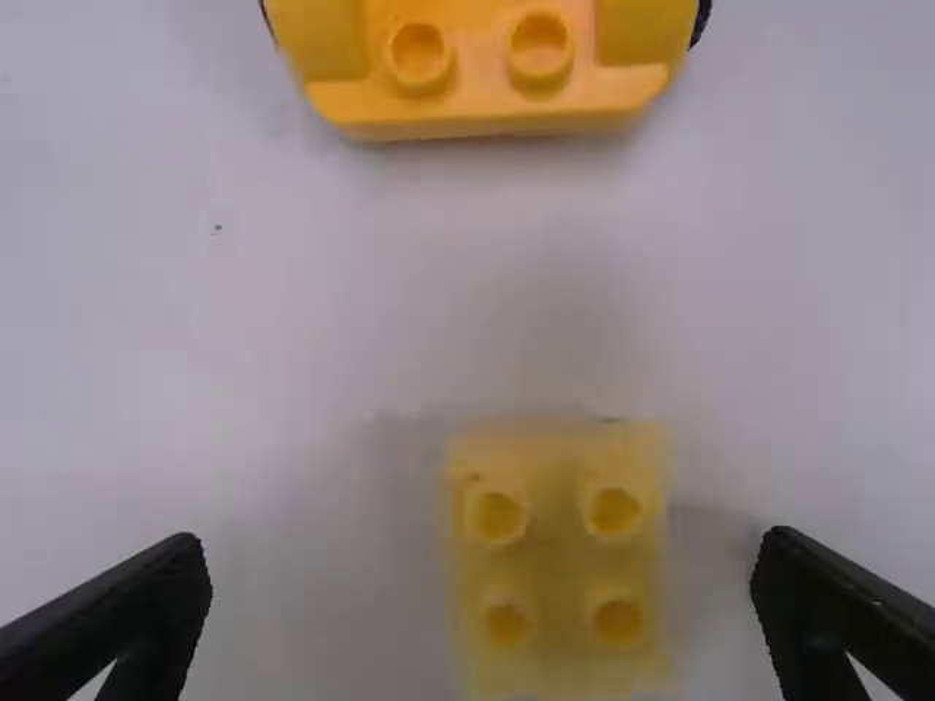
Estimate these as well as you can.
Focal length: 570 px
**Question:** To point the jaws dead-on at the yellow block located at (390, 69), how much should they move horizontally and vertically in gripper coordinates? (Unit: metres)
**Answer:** Move the gripper 0.013m left and 0.074m up.

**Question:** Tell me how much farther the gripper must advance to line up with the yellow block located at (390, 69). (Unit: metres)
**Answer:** About 0.018m.

